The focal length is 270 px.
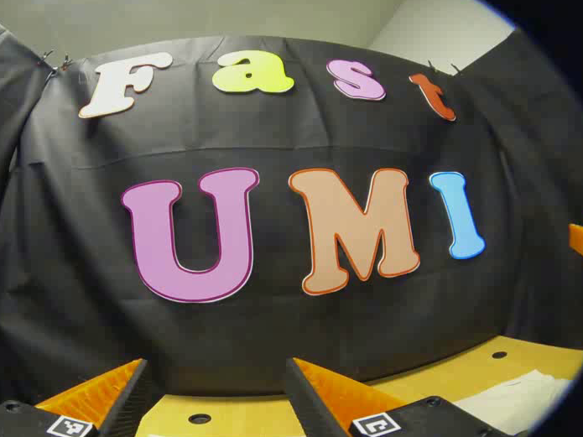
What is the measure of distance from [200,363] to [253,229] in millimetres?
376

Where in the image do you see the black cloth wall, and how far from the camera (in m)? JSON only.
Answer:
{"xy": [269, 324], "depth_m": 0.540}

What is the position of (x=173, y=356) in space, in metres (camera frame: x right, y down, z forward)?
(-0.255, 0.363, 0.495)

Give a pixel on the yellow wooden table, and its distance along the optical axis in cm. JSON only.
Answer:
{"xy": [260, 415], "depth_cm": 46.5}

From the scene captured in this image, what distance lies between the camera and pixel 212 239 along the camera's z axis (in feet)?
1.765

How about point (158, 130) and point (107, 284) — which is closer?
point (107, 284)

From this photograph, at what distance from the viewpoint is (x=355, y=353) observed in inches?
22.56

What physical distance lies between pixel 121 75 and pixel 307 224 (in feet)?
2.610

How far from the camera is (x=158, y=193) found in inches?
20.91

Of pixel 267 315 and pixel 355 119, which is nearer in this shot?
pixel 267 315

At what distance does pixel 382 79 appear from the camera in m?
0.821

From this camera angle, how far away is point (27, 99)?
49.4 cm

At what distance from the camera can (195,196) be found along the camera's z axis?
550mm

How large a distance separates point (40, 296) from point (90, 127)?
1.753 feet

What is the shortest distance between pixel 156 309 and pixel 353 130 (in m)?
0.725

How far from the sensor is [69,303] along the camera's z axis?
17.16 inches

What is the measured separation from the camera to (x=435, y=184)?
74.3 centimetres

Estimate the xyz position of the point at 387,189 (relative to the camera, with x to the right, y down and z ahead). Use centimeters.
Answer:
(25.4, -8.7, 67.3)

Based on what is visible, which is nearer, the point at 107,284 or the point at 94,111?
the point at 107,284
